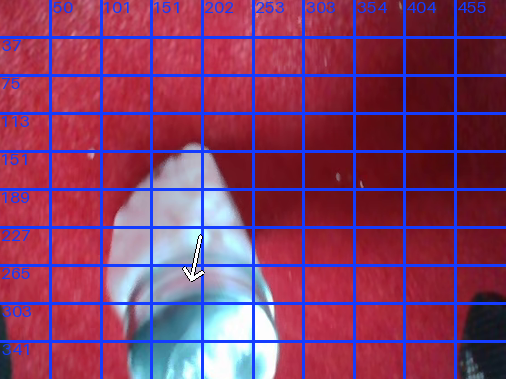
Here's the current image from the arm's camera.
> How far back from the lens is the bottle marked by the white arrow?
118 mm
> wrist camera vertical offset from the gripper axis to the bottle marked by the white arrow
Up: 15 mm
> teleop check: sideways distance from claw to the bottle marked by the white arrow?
Left: 9 mm
